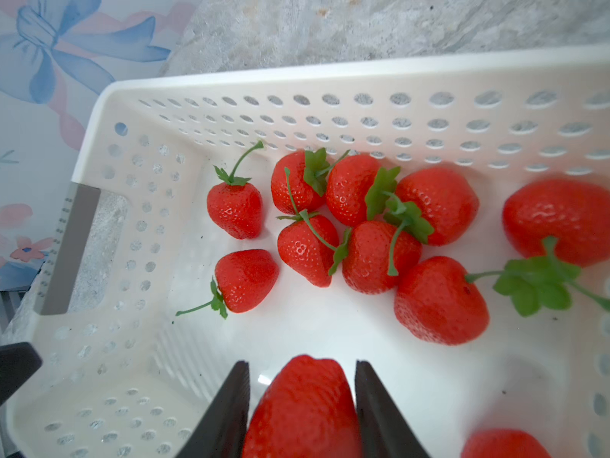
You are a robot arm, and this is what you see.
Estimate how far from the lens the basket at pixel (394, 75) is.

Around 9.7 cm.

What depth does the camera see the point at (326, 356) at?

Approximately 16.9 cm.

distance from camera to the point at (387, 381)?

Roughly 15.2 cm from the viewpoint.

